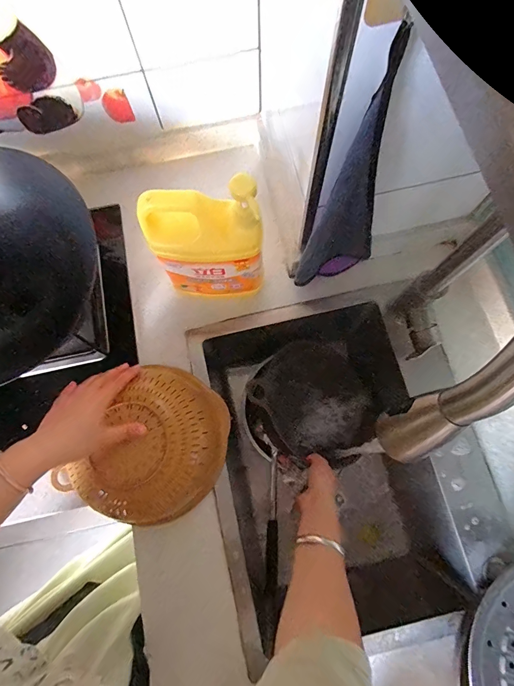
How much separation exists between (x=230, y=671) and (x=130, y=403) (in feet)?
1.251

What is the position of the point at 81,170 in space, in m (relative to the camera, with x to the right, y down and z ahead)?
(-0.339, -0.334, 0.676)

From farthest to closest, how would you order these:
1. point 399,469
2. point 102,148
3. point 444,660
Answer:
1. point 399,469
2. point 102,148
3. point 444,660

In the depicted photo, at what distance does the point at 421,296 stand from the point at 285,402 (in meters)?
0.326

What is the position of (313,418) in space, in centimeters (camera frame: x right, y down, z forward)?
(11.0, 14.5, 67.9)

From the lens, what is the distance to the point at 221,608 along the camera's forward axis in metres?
0.509

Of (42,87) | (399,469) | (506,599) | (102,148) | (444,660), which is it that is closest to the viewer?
(506,599)

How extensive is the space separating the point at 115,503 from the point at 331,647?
0.291m

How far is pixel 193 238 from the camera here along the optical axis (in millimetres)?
426

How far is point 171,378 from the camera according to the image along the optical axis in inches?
19.66

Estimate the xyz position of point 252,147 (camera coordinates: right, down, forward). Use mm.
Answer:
(-8, -384, 688)

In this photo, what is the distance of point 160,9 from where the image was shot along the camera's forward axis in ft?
1.575

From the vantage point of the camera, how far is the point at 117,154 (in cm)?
65.9

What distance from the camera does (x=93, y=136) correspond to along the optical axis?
619mm

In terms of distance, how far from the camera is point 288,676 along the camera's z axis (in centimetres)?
30.8

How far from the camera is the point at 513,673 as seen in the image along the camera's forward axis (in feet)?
1.223

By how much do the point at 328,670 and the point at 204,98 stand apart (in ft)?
2.577

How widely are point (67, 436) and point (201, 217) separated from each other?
29.4cm

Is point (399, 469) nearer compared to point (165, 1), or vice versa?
point (165, 1)

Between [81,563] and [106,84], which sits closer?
[106,84]

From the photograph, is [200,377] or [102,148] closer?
[200,377]

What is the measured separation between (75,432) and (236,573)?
29.8cm

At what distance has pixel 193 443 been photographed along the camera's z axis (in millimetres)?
454
